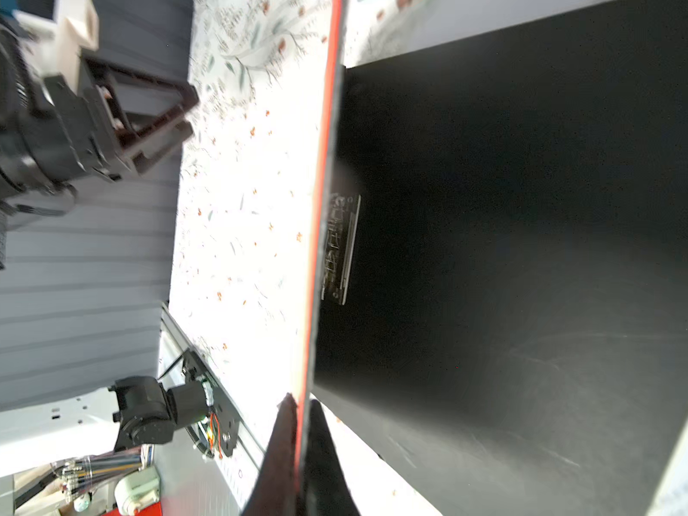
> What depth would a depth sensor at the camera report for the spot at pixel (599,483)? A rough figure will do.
Roughly 15 cm
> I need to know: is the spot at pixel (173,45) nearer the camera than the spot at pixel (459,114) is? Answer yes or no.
No
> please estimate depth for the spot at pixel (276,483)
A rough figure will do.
Roughly 6 cm
